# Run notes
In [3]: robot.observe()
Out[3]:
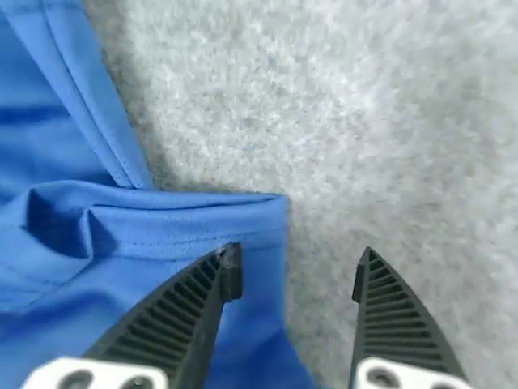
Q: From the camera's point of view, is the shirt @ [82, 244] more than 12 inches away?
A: No
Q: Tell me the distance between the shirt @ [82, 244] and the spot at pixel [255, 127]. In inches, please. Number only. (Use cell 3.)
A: 3.1
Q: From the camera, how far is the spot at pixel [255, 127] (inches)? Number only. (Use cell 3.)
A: 5.6
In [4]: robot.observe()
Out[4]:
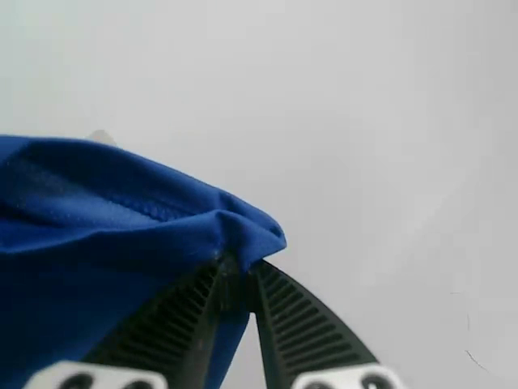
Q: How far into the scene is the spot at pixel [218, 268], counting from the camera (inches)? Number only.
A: 4.6
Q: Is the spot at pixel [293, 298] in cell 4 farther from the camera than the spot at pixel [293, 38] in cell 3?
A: No
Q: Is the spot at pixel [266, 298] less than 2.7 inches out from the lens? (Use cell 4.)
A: No
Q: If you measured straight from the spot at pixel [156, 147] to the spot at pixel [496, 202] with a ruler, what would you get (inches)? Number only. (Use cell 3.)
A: 5.6
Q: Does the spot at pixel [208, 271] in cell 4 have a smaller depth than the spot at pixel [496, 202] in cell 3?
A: Yes
